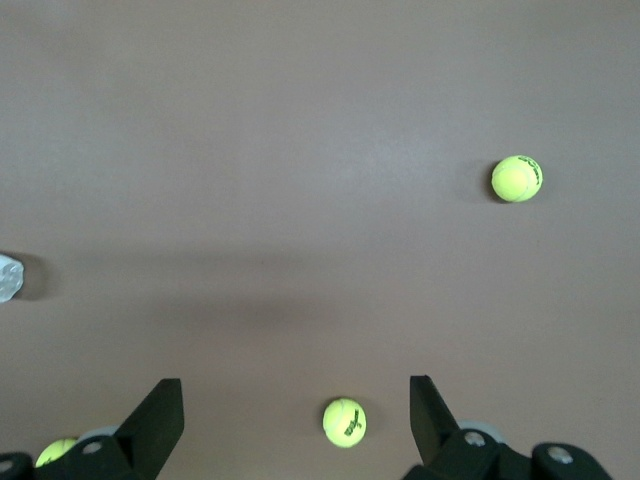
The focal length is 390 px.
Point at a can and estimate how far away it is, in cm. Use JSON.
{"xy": [6, 276], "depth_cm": 58.9}
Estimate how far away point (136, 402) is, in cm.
64.1
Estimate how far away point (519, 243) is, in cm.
60.5
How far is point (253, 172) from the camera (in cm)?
59.6
